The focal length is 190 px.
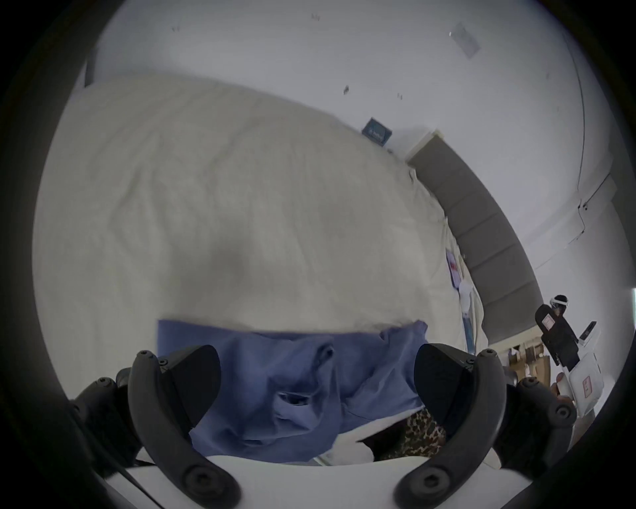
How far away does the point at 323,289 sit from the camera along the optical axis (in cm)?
29.3

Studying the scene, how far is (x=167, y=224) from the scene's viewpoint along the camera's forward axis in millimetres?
204

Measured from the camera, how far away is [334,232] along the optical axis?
365mm

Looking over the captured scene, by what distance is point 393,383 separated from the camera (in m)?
0.24

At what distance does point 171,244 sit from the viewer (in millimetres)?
197

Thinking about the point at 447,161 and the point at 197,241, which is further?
the point at 447,161

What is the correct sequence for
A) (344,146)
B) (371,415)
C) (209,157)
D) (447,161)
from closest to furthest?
(371,415), (209,157), (344,146), (447,161)

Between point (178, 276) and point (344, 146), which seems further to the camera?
point (344, 146)

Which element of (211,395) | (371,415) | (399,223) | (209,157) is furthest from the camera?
(399,223)

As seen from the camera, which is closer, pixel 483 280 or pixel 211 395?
pixel 211 395

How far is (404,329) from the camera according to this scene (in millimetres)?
289

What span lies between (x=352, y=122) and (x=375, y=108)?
0.16 meters

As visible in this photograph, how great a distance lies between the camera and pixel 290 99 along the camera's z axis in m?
0.74

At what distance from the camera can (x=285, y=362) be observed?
186 millimetres

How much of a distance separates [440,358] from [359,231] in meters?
0.36

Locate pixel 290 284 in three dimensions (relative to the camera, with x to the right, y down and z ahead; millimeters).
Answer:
(-41, 42, 267)

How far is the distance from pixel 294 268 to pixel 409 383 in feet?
0.94

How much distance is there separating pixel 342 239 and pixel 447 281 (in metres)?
0.45

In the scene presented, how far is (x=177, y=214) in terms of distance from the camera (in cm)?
21.7

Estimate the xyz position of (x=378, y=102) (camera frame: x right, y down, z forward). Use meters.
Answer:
(0.331, -0.849, 0.782)

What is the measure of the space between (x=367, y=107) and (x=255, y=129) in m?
0.78

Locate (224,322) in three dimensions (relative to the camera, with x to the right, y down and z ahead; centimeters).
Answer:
(-11.2, 8.0, 19.7)

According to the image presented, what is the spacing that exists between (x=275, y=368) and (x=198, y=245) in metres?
0.18
